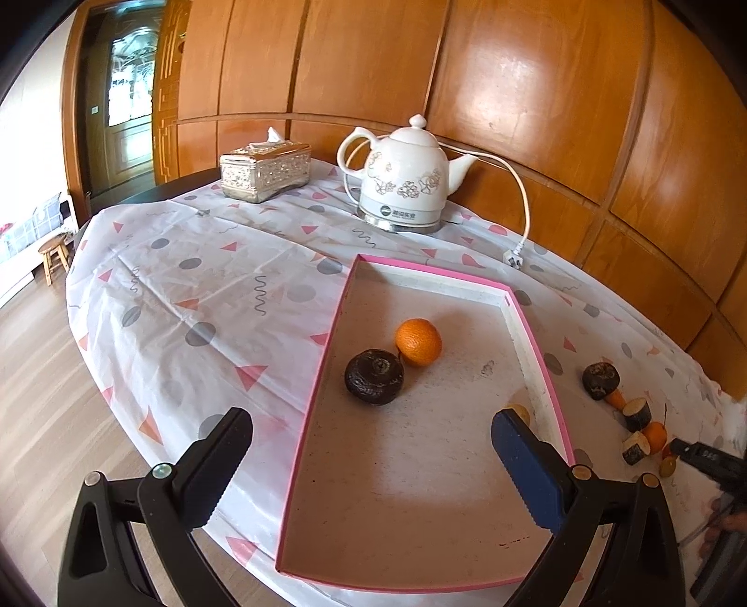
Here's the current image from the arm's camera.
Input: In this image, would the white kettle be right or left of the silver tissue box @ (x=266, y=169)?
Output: right
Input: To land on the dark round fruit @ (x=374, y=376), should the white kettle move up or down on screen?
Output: down
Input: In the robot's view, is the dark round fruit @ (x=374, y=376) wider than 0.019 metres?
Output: yes
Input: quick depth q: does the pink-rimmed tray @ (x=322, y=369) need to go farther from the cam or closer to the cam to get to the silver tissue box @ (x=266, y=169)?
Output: farther
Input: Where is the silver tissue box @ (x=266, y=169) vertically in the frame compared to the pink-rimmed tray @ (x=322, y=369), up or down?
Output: up
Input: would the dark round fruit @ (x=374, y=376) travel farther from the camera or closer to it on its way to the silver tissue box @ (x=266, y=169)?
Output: farther
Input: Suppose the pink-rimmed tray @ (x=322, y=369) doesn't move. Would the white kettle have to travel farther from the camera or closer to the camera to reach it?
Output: closer
